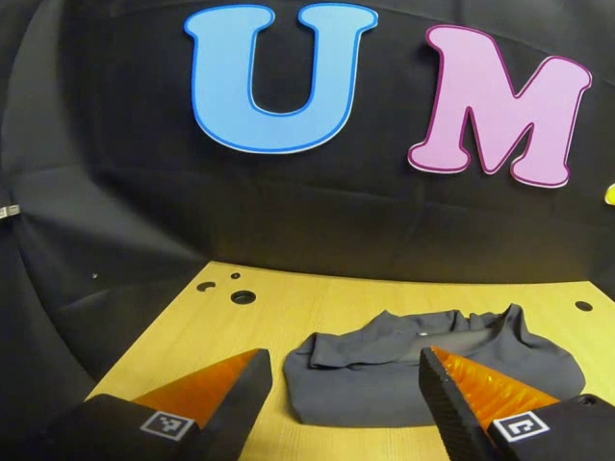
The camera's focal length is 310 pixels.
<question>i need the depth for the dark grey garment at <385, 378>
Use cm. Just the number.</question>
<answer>38.5</answer>
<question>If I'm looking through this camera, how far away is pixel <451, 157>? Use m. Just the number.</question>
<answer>0.492</answer>
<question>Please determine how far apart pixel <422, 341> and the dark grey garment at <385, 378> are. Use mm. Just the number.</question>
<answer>153</answer>
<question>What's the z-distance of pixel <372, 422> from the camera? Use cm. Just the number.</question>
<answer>31.3</answer>
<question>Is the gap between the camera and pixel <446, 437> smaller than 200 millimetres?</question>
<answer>yes</answer>
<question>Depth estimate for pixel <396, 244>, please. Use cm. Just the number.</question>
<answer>63.0</answer>
